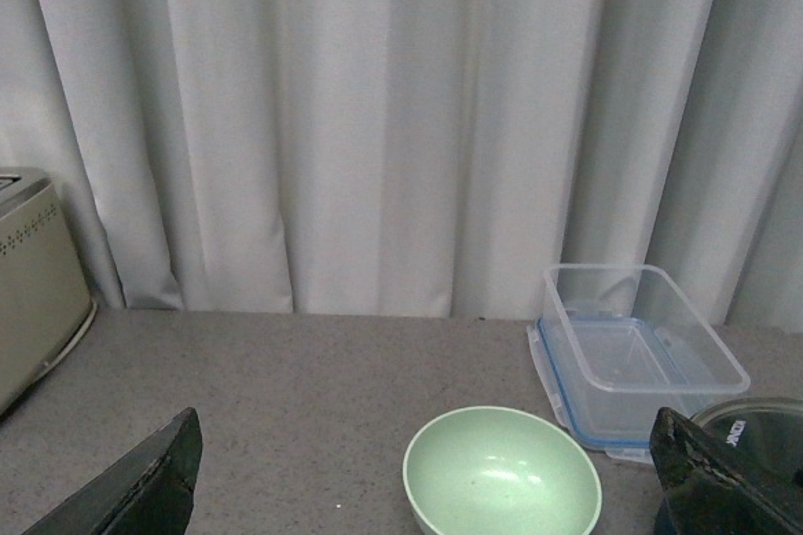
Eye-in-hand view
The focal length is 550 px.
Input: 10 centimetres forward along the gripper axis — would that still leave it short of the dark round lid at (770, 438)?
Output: Yep
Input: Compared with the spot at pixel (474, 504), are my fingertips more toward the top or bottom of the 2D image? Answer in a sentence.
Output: The fingertips are nearer the top of the 2D image than the spot at pixel (474, 504).
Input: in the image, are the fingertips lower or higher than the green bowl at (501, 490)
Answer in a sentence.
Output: The fingertips are higher in the image.
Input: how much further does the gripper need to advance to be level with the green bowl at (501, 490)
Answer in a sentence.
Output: The forward offset of the green bowl at (501, 490) from the gripper's fingertips along the gripper's axis is 22.1 centimetres.
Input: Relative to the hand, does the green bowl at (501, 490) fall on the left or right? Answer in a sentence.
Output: To reach the green bowl at (501, 490), the hand has to go right.
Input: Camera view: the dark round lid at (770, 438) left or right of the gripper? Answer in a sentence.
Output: Compared with the jaws, the dark round lid at (770, 438) is off to the right.
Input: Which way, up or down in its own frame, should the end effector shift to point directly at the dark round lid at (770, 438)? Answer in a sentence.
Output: In the end effector's frame, the vertical direction toward the dark round lid at (770, 438) is down.
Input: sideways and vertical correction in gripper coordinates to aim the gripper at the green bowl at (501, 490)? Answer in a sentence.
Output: In the gripper frame, pointing the fingers straight at the green bowl at (501, 490) calls for a shift of 9.4 centimetres right and 27.5 centimetres down.
